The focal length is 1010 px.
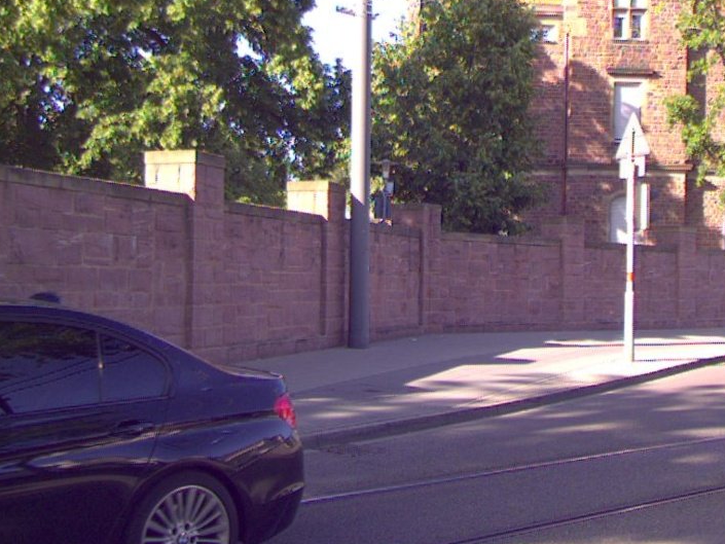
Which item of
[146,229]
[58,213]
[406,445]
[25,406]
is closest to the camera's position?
[25,406]

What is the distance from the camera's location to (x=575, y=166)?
43.3m

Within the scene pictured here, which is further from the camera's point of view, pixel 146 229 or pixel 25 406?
pixel 146 229

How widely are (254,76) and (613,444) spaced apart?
26.7 m

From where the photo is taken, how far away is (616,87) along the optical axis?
43.7m

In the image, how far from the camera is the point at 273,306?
1524cm

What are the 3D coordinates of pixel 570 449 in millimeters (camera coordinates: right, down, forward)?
(1779, 1468, 8676)

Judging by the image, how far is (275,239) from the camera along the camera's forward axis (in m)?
15.3

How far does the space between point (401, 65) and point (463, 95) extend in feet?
5.76

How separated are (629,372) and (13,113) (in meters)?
27.8

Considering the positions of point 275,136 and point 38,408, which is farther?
point 275,136

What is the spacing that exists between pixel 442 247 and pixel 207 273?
30.6 ft

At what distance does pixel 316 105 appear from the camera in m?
34.8

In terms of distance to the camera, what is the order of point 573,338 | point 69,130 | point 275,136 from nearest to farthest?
point 573,338 → point 69,130 → point 275,136

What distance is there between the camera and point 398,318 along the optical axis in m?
20.2

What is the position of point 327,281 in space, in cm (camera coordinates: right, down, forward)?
(-58, 15, 1688)

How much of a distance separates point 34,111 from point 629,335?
26.0 metres

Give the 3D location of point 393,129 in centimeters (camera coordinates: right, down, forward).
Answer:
(80, -362, 2665)

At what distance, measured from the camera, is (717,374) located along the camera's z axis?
15021 millimetres

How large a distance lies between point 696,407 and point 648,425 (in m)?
1.52

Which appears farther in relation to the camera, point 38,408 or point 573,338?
point 573,338

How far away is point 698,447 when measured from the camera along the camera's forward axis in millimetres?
8889

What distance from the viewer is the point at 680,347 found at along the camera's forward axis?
61.8 ft
